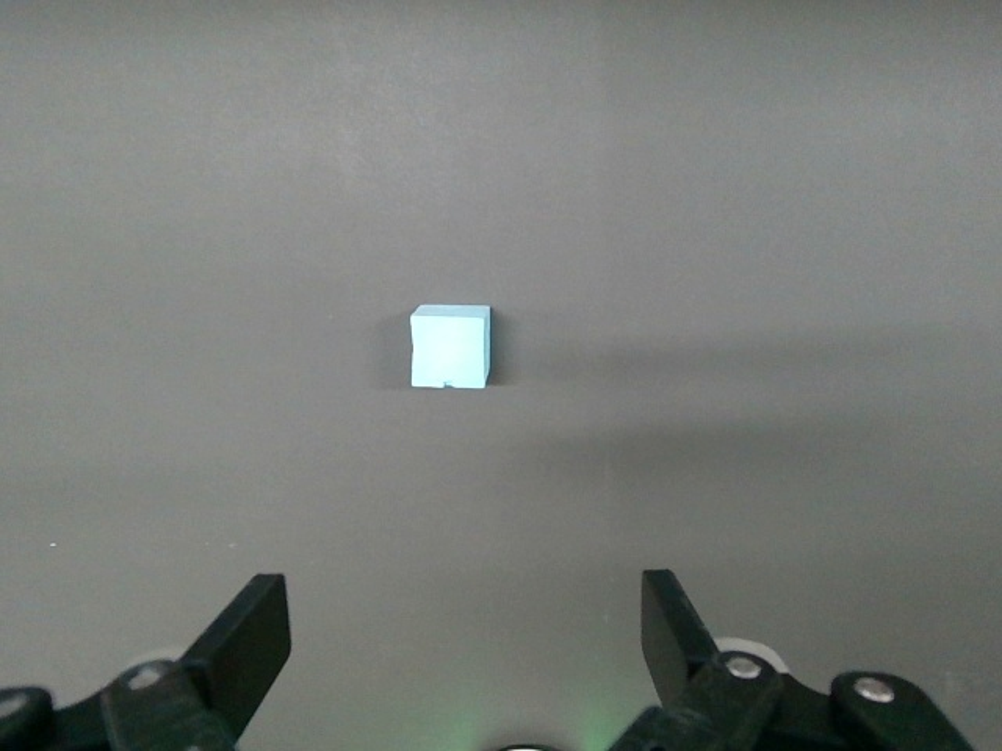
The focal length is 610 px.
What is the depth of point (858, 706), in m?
0.094
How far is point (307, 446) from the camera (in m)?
0.584
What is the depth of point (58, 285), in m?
0.549
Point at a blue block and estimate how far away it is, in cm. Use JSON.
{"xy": [450, 335], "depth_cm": 48.8}
